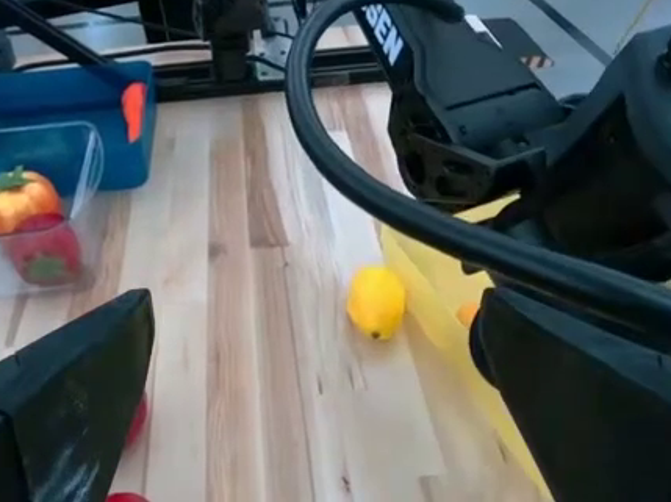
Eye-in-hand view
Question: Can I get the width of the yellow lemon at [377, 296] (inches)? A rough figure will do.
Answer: Maybe 2 inches.

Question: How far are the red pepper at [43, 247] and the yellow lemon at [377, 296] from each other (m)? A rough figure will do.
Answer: roughly 0.29 meters

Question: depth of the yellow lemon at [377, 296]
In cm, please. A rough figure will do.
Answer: 43 centimeters from the camera.

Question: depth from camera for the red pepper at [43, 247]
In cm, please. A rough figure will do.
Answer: It's 44 centimeters away.

